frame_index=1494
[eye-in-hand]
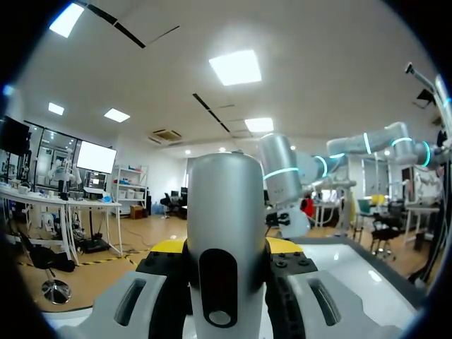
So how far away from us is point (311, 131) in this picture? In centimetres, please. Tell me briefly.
It's about 332 cm away.

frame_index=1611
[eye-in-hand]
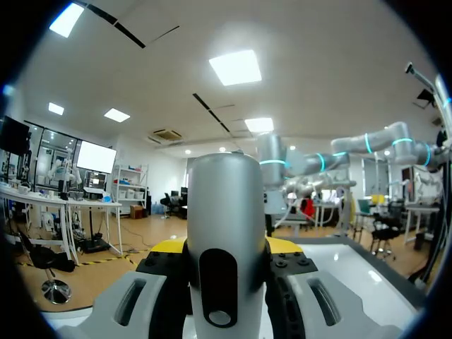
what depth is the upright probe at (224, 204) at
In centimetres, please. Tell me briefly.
Its depth is about 8 cm.

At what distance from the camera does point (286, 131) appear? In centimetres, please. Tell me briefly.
Maybe 353 cm.

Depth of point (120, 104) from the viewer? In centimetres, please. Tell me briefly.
Around 226 cm.

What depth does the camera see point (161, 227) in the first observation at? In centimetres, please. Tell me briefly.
About 331 cm from the camera.

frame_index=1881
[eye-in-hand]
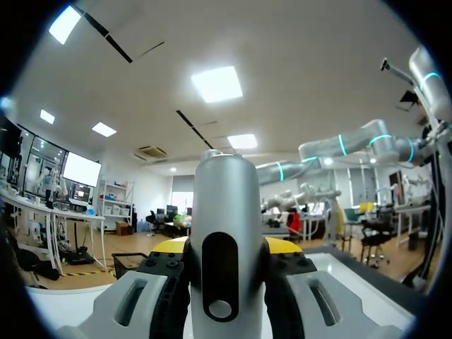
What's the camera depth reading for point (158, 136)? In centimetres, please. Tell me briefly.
About 323 cm.

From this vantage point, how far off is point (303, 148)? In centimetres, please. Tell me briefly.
Its depth is about 68 cm.

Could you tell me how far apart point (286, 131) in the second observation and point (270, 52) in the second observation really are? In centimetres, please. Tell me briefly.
Looks like 242 cm.

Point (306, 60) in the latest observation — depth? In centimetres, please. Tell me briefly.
Roughly 129 cm from the viewpoint.

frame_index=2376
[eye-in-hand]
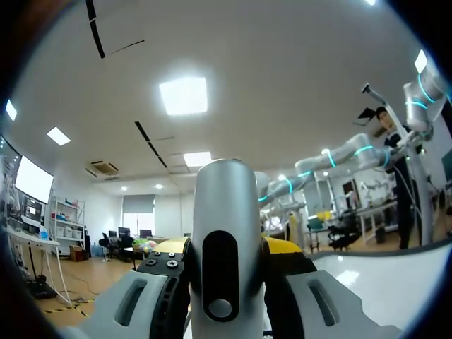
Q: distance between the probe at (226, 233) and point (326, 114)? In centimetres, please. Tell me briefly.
I'd say 314 cm.

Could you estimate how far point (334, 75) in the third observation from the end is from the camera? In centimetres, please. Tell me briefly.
The depth is 140 cm.

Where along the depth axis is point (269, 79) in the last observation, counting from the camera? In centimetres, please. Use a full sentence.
The camera is 165 cm from point (269, 79) in the last observation.

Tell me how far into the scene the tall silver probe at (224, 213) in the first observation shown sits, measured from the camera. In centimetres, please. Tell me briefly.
The depth is 8 cm.

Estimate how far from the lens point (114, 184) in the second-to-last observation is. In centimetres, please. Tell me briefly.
About 362 cm.

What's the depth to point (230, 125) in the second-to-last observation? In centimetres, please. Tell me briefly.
292 cm from the camera.

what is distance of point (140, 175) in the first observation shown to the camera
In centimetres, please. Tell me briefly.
That's 459 cm.

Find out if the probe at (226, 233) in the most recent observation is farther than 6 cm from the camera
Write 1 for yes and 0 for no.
1

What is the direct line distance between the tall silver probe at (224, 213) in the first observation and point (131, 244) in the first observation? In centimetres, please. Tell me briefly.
Around 268 cm.

